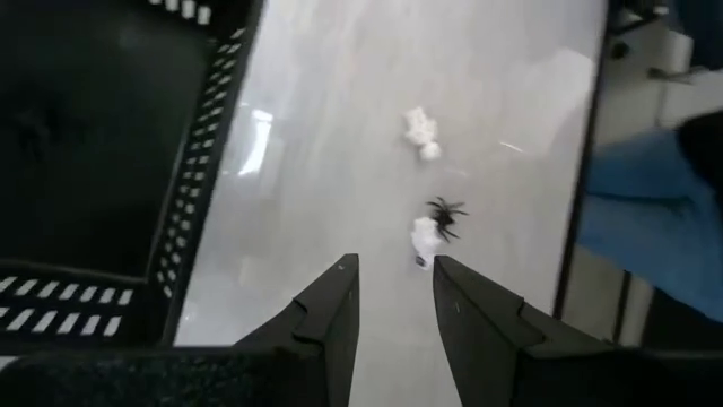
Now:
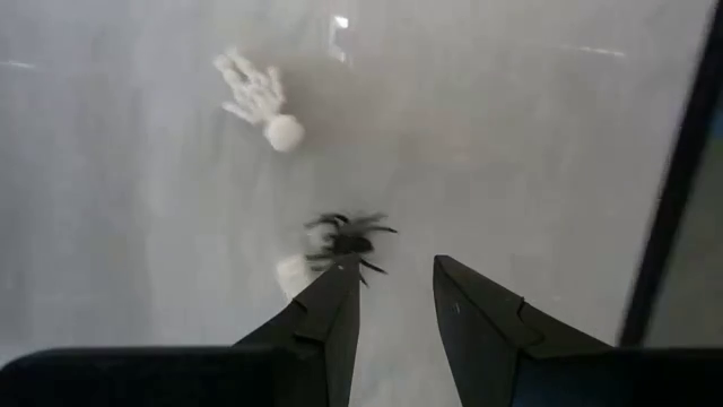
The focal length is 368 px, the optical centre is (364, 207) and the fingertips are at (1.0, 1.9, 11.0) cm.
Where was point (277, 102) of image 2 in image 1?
[433, 136]
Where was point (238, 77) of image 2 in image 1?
[419, 121]
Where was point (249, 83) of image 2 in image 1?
[422, 125]
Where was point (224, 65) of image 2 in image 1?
[413, 114]
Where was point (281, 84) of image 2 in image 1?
[437, 128]
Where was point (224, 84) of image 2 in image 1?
[407, 123]
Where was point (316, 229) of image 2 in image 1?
[430, 206]
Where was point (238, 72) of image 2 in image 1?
[419, 119]
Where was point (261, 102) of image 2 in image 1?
[426, 134]
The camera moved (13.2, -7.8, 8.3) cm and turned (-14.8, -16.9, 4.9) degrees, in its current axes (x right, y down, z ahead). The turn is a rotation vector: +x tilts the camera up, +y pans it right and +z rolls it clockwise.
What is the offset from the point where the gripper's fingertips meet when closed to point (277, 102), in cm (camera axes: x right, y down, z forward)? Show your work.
Same point in image 1: (433, 136)
Lens distortion: small
Corrected for the turn = (433, 136) rotated by (14.8, 16.9, -4.9) degrees = (557, 2)
Shift in x = 557 - 277 = 280 px
Pixels from centre = 557 - 364 = 193 px
Depth = (focal length * move right - pixels from centre * move ahead) / shift = (368 * 13.2 - 193 * 8.3) / 280 = (4857.6 - 1601.9) / 280 = 3255.7 / 280 = 11.6 cm
Right of the camera = (x - centre x) * depth / focal length = (277 - 364) * 11.6 / 368 = -2.7 cm
Down from the camera = (y - centre y) * depth / focal length = (102 - 207) * 11.6 / 368 = -3.3 cm
Offset = (right, down, depth) - fingertips = (-2.7, -3.3, 11.6) - (1.0, 1.9, 11.0) = (-3.7, -5.2, 0.6) cm
Between the fingers? no
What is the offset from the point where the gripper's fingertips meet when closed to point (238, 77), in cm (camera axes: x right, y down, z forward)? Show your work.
Same point in image 1: (419, 121)
Lens distortion: small
Corrected for the turn = (419, 121) rotated by (14.8, 16.9, -4.9) degrees = (538, -15)
Shift in x = 538 - 238 = 300 px
Pixels from centre = 538 - 364 = 174 px
Depth = (focal length * move right - pixels from centre * move ahead) / shift = (368 * 13.2 - 174 * 8.3) / 300 = (4857.6 - 1444.2) / 300 = 3413.4 / 300 = 11.4 cm
Right of the camera = (x - centre x) * depth / focal length = (238 - 364) * 11.4 / 368 = -3.9 cm
Down from the camera = (y - centre y) * depth / focal length = (77 - 207) * 11.4 / 368 = -4.0 cm
Offset = (right, down, depth) - fingertips = (-3.9, -4.0, 11.4) - (1.0, 1.9, 11.0) = (-4.9, -5.9, 0.4) cm
Between the fingers? no
